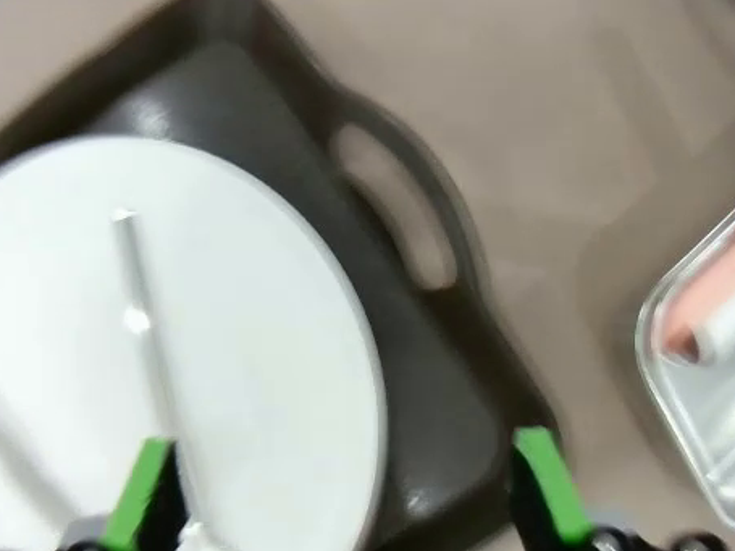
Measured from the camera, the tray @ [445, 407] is 26.2 cm away.
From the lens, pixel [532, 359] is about 26.5 cm away.
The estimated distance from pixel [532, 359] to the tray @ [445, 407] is 4.7 cm.
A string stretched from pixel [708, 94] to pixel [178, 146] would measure 28.2 cm.
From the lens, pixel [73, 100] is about 26.7 cm away.
